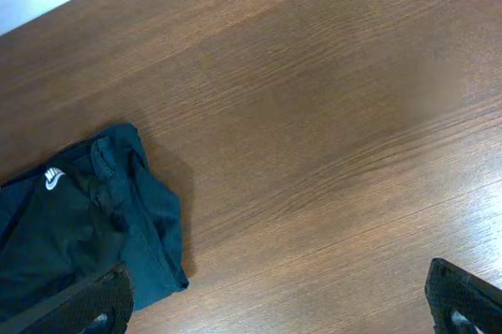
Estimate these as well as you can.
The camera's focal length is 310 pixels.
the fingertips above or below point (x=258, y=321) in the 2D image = Above.
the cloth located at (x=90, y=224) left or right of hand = Left.
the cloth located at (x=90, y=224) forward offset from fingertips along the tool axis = 0.245 m.
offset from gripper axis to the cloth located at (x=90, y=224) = 0.247 m to the left, 0.162 m down.
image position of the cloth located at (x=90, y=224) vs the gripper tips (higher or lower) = Higher.
